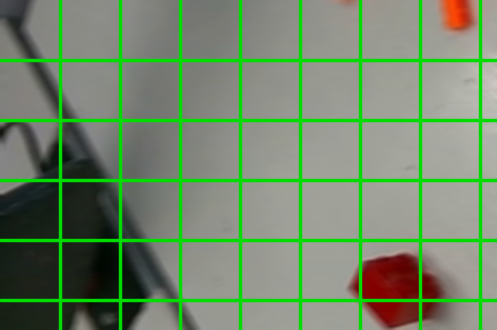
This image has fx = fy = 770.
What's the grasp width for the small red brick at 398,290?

The small red brick at 398,290: about 4.3 cm.

